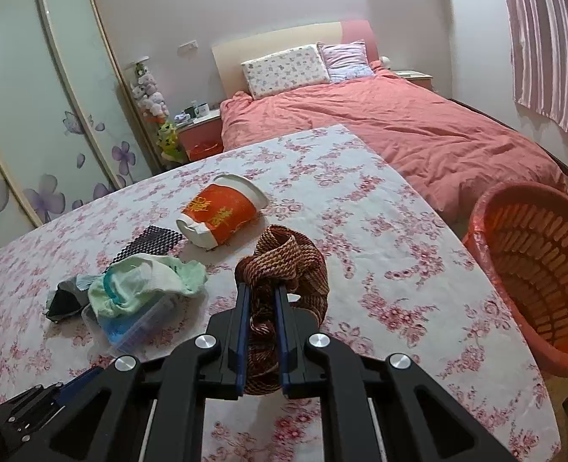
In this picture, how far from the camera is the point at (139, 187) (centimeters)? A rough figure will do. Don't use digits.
Forty-six centimetres.
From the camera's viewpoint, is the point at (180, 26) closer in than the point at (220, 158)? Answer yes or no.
No.
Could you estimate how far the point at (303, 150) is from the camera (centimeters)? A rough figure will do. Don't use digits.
Forty-one centimetres.
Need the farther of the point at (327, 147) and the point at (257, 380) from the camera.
The point at (327, 147).
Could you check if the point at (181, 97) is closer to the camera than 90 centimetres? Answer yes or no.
No.
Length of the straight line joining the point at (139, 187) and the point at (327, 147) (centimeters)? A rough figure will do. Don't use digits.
Thirty-six centimetres.
